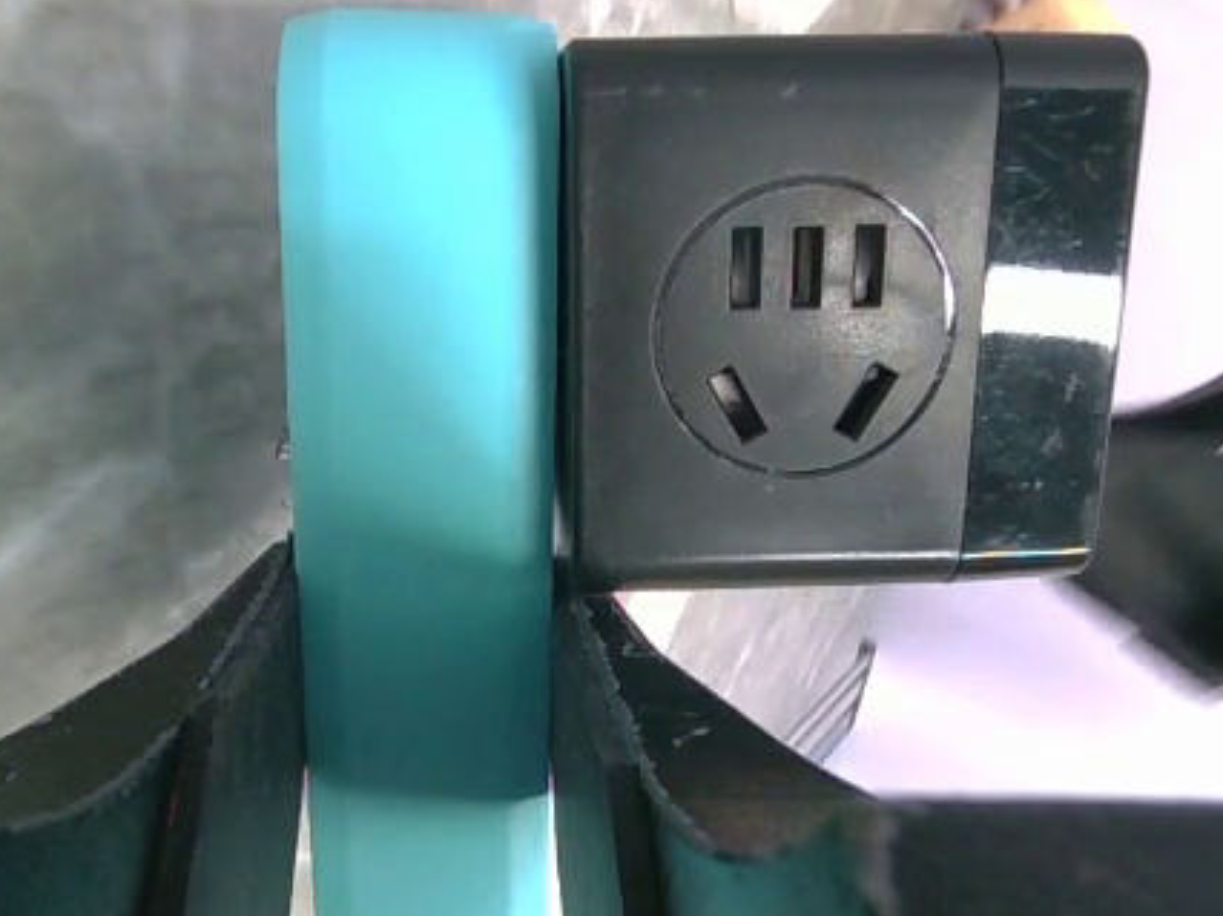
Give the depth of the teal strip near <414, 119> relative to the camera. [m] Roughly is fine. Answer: roughly 0.12 m
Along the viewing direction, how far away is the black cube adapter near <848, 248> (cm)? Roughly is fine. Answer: roughly 12 cm
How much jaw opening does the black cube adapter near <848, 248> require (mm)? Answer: roughly 60 mm
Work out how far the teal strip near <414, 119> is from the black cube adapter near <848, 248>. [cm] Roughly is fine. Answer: roughly 5 cm
